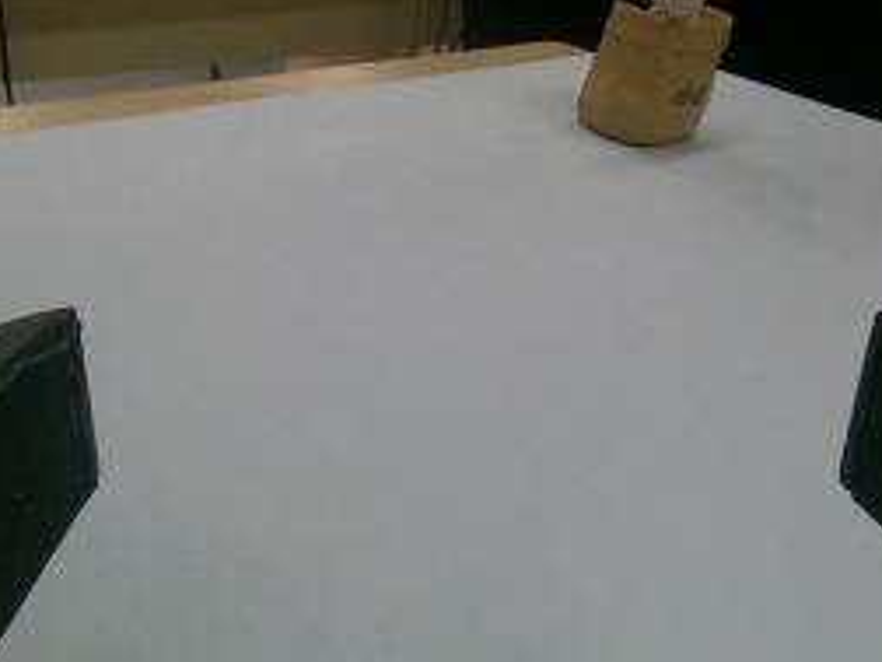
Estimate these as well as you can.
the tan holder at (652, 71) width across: 7.1 centimeters.
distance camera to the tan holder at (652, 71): 45.3 centimeters.
